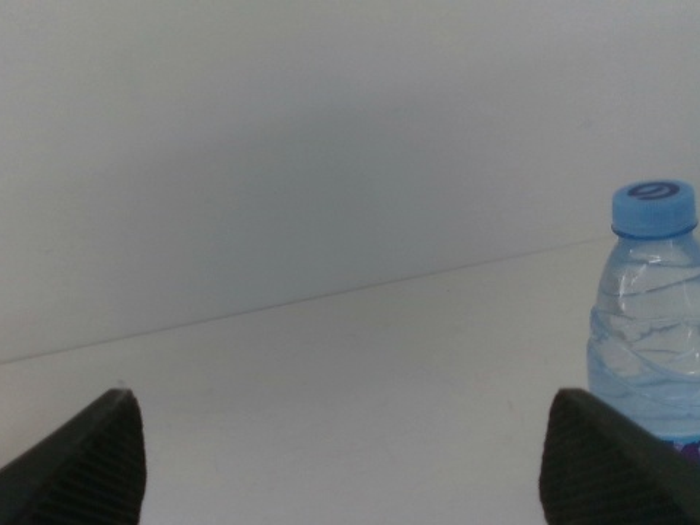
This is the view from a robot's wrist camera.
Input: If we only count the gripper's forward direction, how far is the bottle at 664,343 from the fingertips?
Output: 15.0 cm.
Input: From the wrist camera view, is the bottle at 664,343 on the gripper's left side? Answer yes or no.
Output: No.
